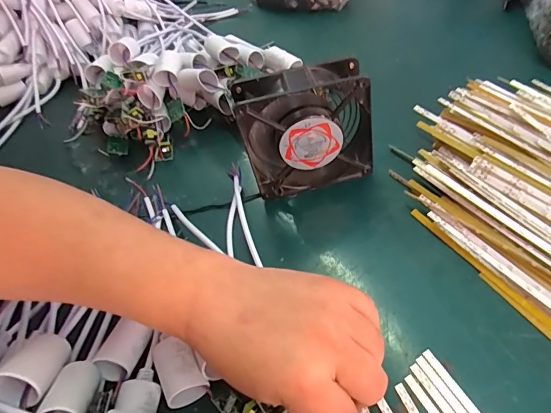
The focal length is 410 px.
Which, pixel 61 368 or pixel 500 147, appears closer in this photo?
pixel 61 368

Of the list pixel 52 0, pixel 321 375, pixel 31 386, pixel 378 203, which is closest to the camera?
pixel 321 375

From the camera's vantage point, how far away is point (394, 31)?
0.65 meters

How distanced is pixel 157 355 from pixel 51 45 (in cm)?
55.3

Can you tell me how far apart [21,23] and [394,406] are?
715mm

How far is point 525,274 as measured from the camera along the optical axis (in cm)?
30.0

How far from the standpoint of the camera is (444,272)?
0.33 meters

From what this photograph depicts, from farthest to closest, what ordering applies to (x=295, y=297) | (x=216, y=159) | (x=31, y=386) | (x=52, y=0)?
(x=52, y=0), (x=216, y=159), (x=31, y=386), (x=295, y=297)

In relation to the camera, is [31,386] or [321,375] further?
[31,386]

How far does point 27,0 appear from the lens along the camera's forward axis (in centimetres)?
63.0

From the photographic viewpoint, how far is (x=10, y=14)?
25.53 inches

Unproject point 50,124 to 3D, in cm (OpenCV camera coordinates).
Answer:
(-30.4, -11.4, 60.8)

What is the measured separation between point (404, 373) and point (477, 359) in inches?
2.17

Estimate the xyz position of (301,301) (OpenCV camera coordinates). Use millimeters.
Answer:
(17, 56, 243)

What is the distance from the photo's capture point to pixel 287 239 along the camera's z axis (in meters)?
0.41

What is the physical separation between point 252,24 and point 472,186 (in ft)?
1.80

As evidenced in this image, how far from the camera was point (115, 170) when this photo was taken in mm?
507

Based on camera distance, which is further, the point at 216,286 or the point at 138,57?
the point at 138,57

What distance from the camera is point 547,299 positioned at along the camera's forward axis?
11.26 inches

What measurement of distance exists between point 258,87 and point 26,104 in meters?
0.43

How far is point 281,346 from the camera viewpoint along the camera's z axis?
226 mm

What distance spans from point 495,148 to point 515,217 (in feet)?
0.25

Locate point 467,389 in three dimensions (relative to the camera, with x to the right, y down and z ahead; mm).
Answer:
(135, 128, 272)
